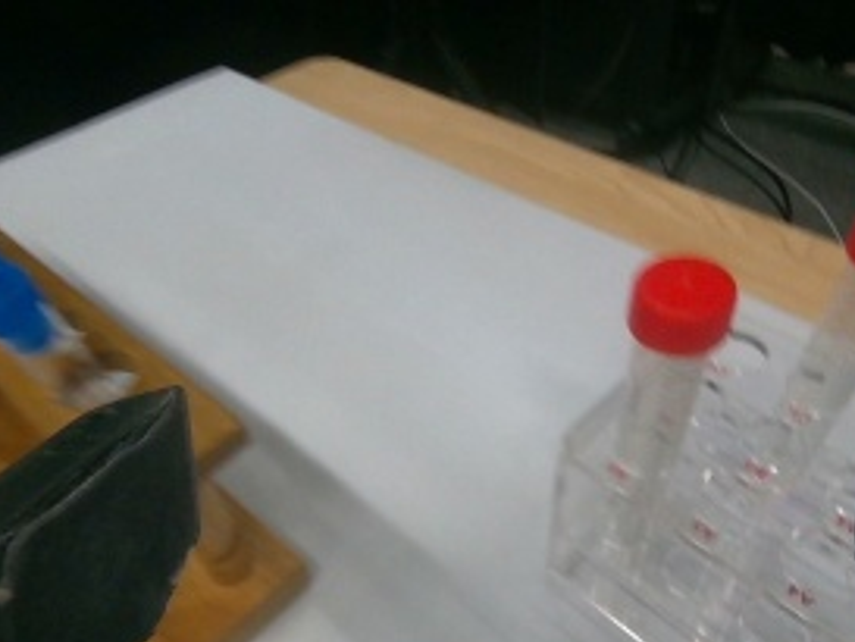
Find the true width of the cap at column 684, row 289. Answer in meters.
0.02 meters.
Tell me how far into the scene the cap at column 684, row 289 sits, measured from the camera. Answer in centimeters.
14 centimeters.
